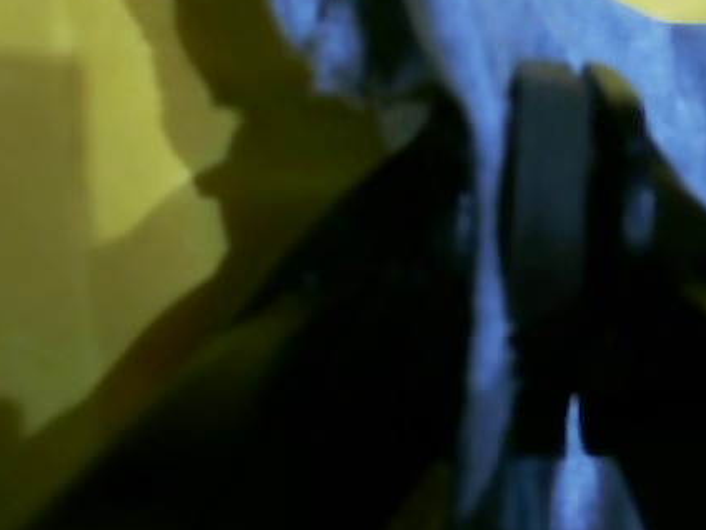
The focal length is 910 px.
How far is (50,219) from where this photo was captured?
0.13 m

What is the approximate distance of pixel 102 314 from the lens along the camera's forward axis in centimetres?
13.1

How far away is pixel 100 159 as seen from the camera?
0.443ft

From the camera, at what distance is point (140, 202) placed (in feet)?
0.44

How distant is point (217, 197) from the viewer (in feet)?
0.45

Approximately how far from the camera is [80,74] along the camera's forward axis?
13.7 centimetres

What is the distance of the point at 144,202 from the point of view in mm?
135

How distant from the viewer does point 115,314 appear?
0.430 ft
